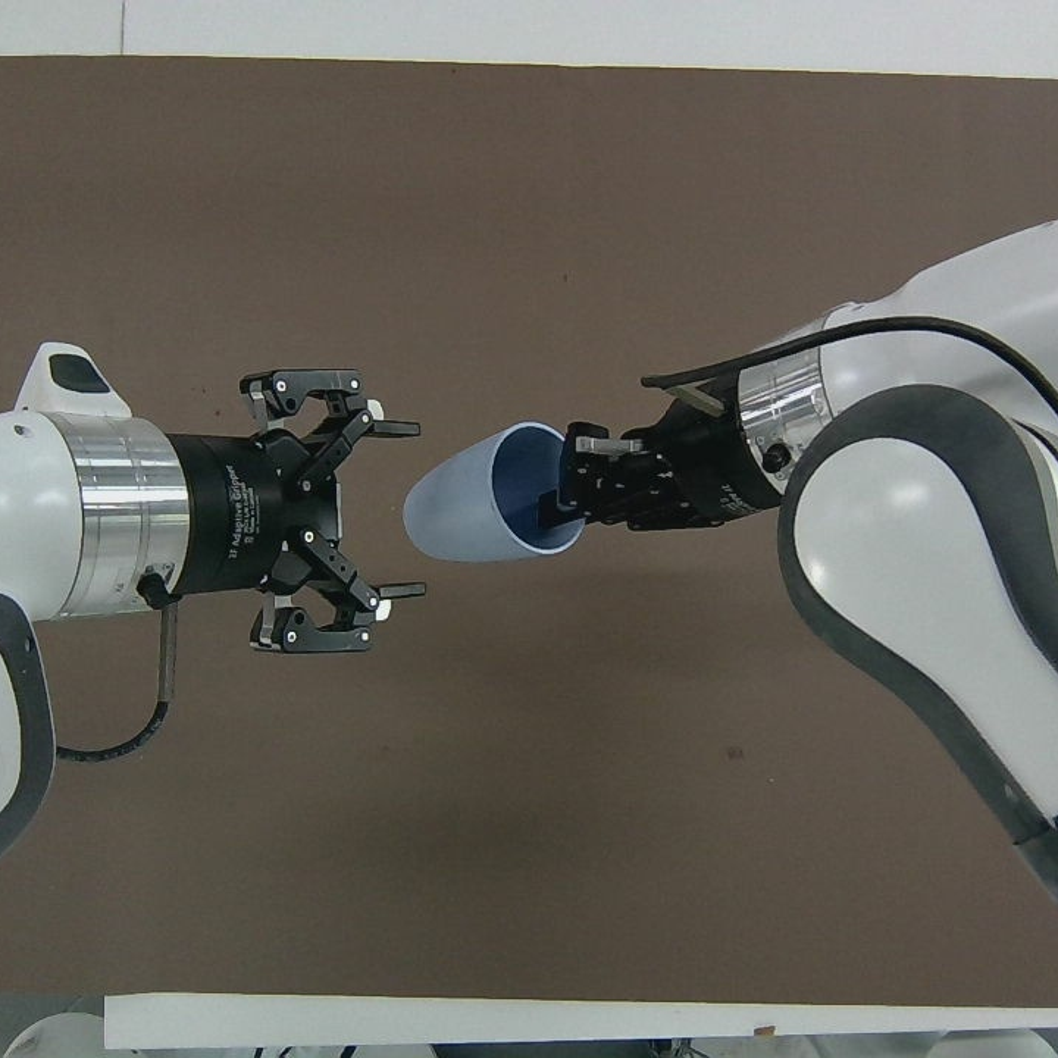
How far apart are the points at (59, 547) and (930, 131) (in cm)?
80.5
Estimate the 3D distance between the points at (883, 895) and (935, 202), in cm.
59.5
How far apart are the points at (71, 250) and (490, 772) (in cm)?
58.0
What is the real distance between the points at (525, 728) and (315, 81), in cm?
59.3
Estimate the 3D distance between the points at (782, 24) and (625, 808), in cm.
70.0
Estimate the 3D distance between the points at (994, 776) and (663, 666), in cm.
52.7
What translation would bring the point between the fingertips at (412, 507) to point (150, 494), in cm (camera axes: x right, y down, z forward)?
-8.2, -0.2, -17.3
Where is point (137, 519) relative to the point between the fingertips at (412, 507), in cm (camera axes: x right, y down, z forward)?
-8.6, 0.9, -17.7
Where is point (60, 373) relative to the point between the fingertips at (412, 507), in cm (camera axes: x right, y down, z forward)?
-13.6, -5.6, -13.9
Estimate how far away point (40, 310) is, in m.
0.865
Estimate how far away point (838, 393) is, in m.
0.449
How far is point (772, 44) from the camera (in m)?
0.890
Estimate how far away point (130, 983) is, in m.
0.813
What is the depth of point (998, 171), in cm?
88.0
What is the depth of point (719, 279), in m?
0.876
